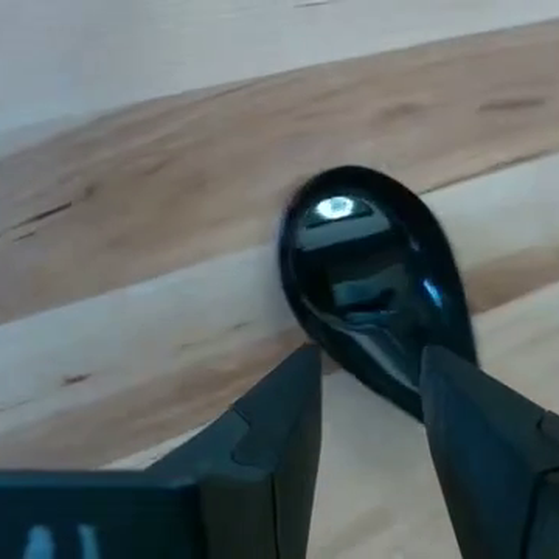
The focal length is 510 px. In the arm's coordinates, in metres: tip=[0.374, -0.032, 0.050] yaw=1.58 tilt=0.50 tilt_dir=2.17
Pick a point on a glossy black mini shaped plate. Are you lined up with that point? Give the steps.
Glossy black mini shaped plate: at (373, 289)
Going straight down, the gripper lands at: (307, 337)
Error right in the image ~ 0.015 m
Error up in the image ~ 0.015 m
Image right, in the arm's axes = (cos(yaw), sin(yaw)) = (cos(1.58), sin(1.58)) = (-0.009, 1.000)
Image up, in the arm's axes = (-sin(yaw), cos(yaw)) = (-1.000, -0.009)
Move = error right * image right + error up * image up = 0.015 * (-0.009, 1.000) + 0.015 * (-1.000, -0.009) = (-0.015, 0.015) m
New position = tip + move = (0.374, -0.032) + (-0.015, 0.015) = (0.359, -0.017) m
Distance to move = sqrt((-0.015)**2 + 0.015**2) = 0.021 m
Lined up (within 0.02 m)? 0.021 >= 0.02, so no
